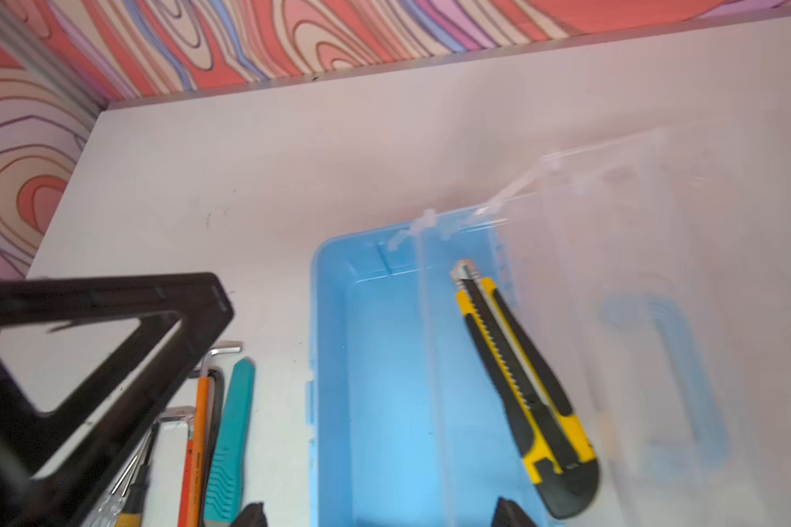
Spin the picture half a turn in its own plane. Which side of the blue handle at pixel (226, 471) is the yellow-and-black utility knife at pixel (555, 451) on then, right or left? left
If a spotlight crossed the photo starting at the left edge, would it light the yellow-and-black utility knife at pixel (555, 451) after or before lighting the centre? after
Is the claim 'the blue handle at pixel (226, 471) is not on the left side of the photo' correct? no
